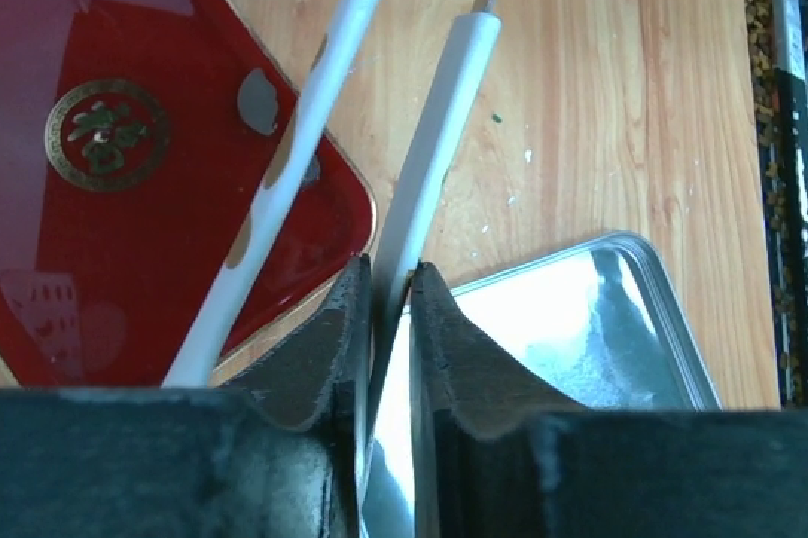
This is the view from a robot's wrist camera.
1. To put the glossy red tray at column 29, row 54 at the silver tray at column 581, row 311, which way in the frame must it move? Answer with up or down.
Down.
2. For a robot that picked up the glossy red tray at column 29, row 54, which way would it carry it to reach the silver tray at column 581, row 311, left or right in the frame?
Right.
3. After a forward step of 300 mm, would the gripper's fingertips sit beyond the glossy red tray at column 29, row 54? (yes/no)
Yes.
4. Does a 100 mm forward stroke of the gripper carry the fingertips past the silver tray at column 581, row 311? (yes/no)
Yes.
